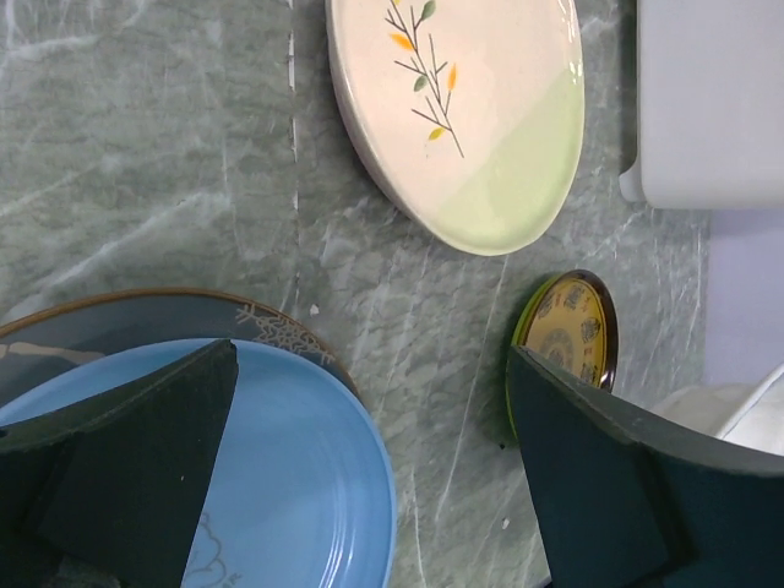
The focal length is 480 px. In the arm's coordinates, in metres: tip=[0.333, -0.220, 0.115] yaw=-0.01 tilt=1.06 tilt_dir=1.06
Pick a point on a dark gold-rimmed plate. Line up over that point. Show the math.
Dark gold-rimmed plate: at (44, 343)
Going straight down, the gripper lands at: (258, 334)
Error right in the image ≈ -0.078 m
Error up in the image ≈ -0.001 m
Image right, in the arm's axes = (cos(yaw), sin(yaw)) = (cos(-0.01), sin(-0.01)) = (1.000, -0.010)
Image up, in the arm's axes = (-sin(yaw), cos(yaw)) = (0.010, 1.000)
Move = error right * image right + error up * image up = -0.078 * (1.000, -0.010) + (-0.001) * (0.010, 1.000) = (-0.078, 0.000) m
New position = tip + move = (0.333, -0.220) + (-0.078, 0.000) = (0.255, -0.220) m
Distance to move = sqrt((-0.078)^2 + 0.000^2) = 0.078 m
Lined up to begin with (within 0.02 m)? 0.078 >= 0.02, so no
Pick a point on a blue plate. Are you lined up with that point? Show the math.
Blue plate: at (300, 511)
Going straight down, the gripper lands at: (258, 334)
Error right in the image ≈ 0.026 m
Error up in the image ≈ -0.090 m
Image right, in the arm's axes = (cos(yaw), sin(yaw)) = (cos(-0.01), sin(-0.01)) = (1.000, -0.010)
Image up, in the arm's axes = (-sin(yaw), cos(yaw)) = (0.010, 1.000)
Move = error right * image right + error up * image up = 0.026 * (1.000, -0.010) + (-0.090) * (0.010, 1.000) = (0.025, -0.090) m
New position = tip + move = (0.333, -0.220) + (0.025, -0.090) = (0.358, -0.310) m
Distance to move = sqrt(0.025^2 + (-0.090)^2) = 0.093 m
Lined up (within 0.02 m)? 0.093 >= 0.02, so no
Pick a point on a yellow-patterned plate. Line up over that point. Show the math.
Yellow-patterned plate: at (567, 324)
Going straight down, the gripper lands at: (258, 334)
Error right in the image ≈ 0.269 m
Error up in the image ≈ -0.005 m (as if seen from straight overhead; perspective puts the point's pixel above the landing spot)
Image right, in the arm's axes = (cos(yaw), sin(yaw)) = (cos(-0.01), sin(-0.01)) = (1.000, -0.010)
Image up, in the arm's axes = (-sin(yaw), cos(yaw)) = (0.010, 1.000)
Move = error right * image right + error up * image up = 0.269 * (1.000, -0.010) + (-0.005) * (0.010, 1.000) = (0.269, -0.008) m
New position = tip + move = (0.333, -0.220) + (0.269, -0.008) = (0.602, -0.228) m
Distance to move = sqrt(0.269^2 + (-0.008)^2) = 0.269 m
Lined up to begin with (within 0.02 m)? 0.269 >= 0.02, so no
